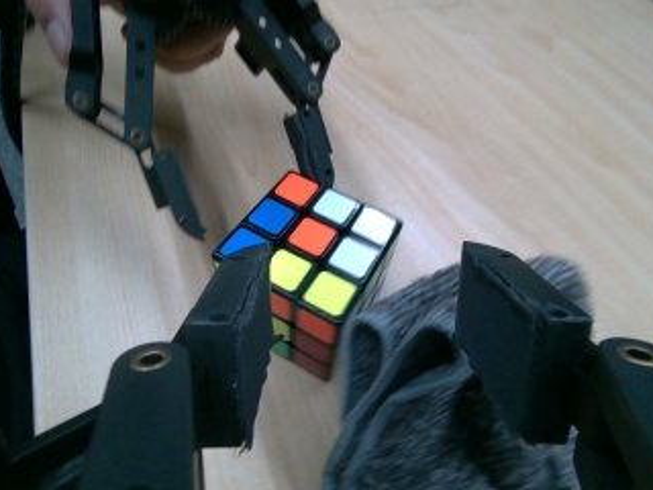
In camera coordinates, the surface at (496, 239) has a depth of twenty-five centimetres.
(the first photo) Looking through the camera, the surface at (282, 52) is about nineteen centimetres away.
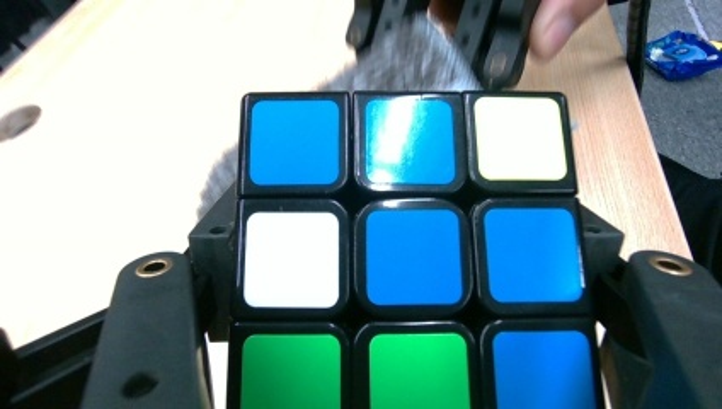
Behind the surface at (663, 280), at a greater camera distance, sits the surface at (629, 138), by sixteen centimetres.
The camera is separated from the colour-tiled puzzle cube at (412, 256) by seven centimetres.
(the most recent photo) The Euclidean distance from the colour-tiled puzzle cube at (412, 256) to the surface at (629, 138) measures twenty-two centimetres.
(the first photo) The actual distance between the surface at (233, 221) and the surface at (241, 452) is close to twelve centimetres.
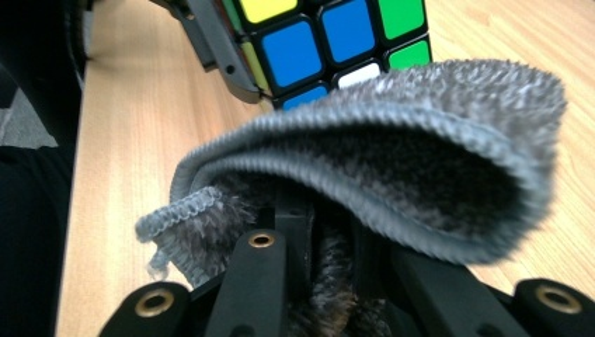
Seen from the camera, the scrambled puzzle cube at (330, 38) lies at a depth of thirteen centimetres.
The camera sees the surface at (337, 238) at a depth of eight centimetres.
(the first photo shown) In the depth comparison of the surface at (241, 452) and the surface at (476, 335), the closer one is the surface at (476, 335).
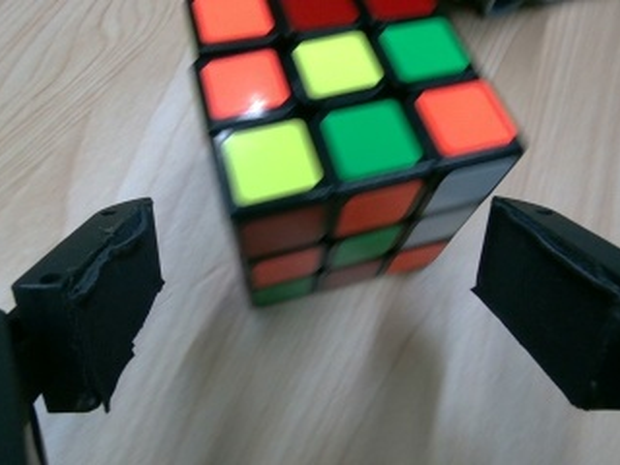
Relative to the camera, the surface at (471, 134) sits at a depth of eight centimetres.
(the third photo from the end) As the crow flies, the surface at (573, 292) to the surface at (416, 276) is three centimetres.
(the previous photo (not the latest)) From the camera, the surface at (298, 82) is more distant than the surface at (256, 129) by five centimetres.
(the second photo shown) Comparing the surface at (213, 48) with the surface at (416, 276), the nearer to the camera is the surface at (416, 276).
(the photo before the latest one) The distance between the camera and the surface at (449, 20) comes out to thirty-five centimetres.
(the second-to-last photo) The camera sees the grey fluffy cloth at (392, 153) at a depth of seven centimetres.
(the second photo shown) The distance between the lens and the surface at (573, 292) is seven centimetres.
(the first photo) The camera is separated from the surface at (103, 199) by twenty-five centimetres.
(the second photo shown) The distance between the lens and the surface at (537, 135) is eight centimetres.
